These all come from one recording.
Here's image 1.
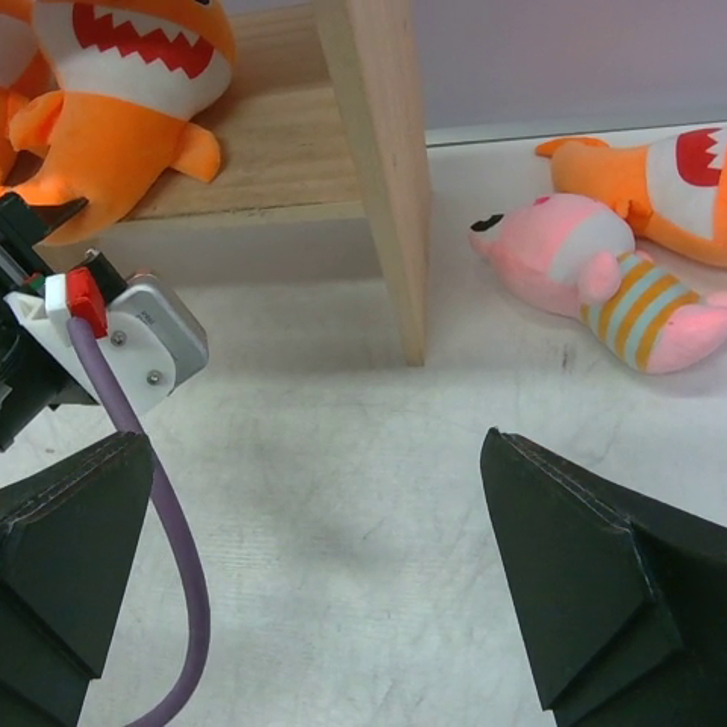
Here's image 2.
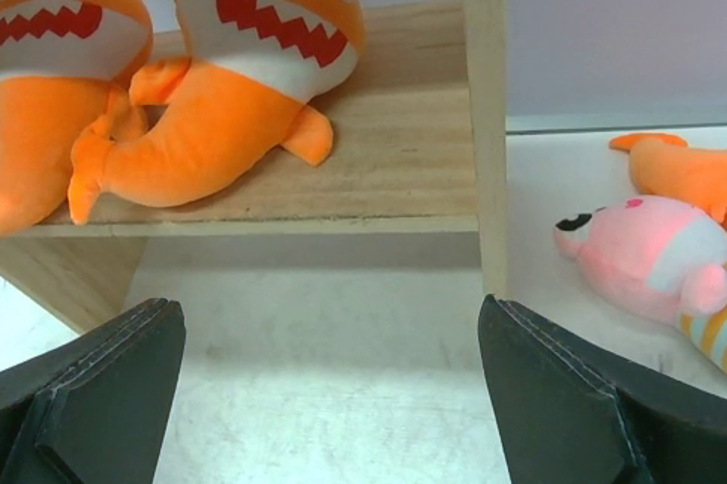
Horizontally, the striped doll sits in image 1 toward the right.
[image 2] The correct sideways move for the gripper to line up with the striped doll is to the right.
